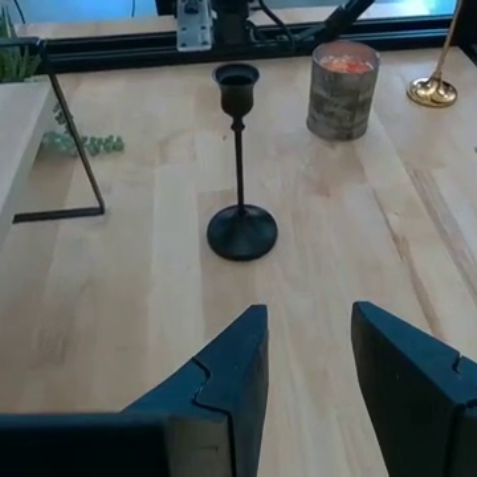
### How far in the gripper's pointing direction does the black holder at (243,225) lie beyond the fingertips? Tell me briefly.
The black holder at (243,225): 30.1 cm.

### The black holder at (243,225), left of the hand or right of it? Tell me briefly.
I'd say left.

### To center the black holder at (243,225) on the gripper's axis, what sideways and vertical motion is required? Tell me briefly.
Shift 3.3 cm left and 7.1 cm down.

